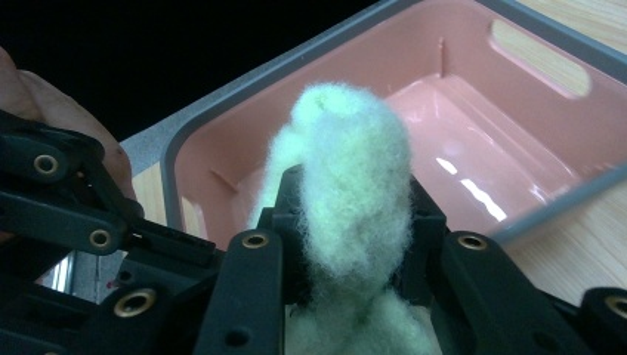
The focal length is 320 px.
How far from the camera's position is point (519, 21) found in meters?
0.20

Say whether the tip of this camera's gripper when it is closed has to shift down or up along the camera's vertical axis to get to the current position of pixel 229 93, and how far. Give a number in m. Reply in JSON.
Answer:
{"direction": "up", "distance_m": 0.074}

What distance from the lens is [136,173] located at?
385 mm

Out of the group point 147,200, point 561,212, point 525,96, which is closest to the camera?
point 561,212

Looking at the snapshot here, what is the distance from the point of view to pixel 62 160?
0.08 meters

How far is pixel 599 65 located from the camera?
6.75 inches

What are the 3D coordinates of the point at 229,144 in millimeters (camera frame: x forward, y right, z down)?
(286, -74, -29)

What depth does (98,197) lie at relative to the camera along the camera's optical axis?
8.8cm

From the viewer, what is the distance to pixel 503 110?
0.26 meters

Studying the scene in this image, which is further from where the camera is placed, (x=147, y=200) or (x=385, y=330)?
(x=147, y=200)

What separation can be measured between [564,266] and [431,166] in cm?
10.8

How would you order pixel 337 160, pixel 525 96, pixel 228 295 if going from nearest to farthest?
pixel 228 295
pixel 337 160
pixel 525 96

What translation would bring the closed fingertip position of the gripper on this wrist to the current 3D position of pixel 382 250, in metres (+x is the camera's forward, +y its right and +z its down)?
(-0.038, 0.007, 0.011)

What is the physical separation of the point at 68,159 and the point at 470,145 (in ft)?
0.85

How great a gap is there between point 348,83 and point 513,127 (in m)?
0.14

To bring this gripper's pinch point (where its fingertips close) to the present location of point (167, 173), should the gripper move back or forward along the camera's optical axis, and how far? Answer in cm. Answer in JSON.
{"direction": "forward", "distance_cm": 12.3}

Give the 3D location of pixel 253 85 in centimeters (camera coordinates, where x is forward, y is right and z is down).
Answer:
(25.9, -4.8, -7.4)

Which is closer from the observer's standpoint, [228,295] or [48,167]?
[228,295]

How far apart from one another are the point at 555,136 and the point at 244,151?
0.799 ft

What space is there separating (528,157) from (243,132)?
8.95 inches

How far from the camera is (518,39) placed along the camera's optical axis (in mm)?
231

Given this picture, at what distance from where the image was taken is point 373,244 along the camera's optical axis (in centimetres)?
7.4

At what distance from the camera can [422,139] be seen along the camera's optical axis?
275 mm

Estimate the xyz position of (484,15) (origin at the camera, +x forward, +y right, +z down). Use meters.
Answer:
(0.229, 0.123, -0.116)

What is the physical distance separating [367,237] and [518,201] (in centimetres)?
20.0

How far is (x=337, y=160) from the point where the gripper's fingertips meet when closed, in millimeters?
40

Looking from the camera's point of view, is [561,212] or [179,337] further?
[561,212]
